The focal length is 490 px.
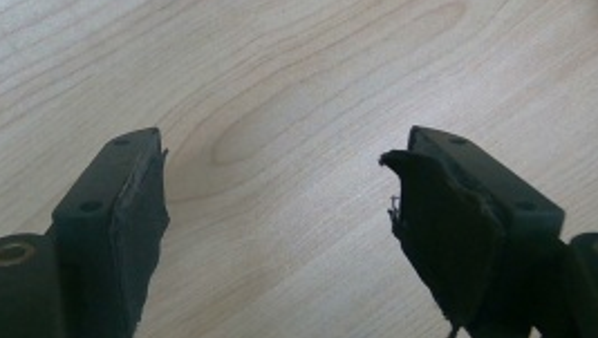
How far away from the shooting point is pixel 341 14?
16.9 cm

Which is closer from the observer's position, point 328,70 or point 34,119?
point 34,119

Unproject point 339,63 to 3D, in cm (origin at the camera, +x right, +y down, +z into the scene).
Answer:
(1.3, -3.6, 16.9)

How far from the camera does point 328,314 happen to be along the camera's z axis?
170mm

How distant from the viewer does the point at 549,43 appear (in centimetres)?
18.7

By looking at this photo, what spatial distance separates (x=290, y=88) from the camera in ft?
0.54

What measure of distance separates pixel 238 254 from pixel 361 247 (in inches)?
1.70

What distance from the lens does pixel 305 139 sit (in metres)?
0.17

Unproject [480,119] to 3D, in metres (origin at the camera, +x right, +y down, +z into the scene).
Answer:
(0.064, -0.018, 0.181)

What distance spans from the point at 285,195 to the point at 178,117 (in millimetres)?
44

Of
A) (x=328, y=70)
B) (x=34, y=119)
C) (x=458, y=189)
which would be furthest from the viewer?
(x=328, y=70)

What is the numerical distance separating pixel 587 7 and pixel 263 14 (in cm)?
12.2

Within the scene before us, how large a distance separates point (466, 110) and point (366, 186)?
0.05 meters

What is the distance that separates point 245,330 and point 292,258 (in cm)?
2.9

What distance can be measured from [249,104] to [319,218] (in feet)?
0.15

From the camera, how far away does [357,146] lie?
0.17 m

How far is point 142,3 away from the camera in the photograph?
153mm

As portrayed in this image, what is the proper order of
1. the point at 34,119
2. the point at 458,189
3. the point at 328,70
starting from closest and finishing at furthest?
the point at 458,189, the point at 34,119, the point at 328,70

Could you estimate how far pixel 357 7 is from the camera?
17.0cm

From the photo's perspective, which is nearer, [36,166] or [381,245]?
[36,166]

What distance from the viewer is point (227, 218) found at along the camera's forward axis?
0.529 feet

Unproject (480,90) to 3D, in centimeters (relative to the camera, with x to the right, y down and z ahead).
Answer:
(6.4, -2.8, 18.1)
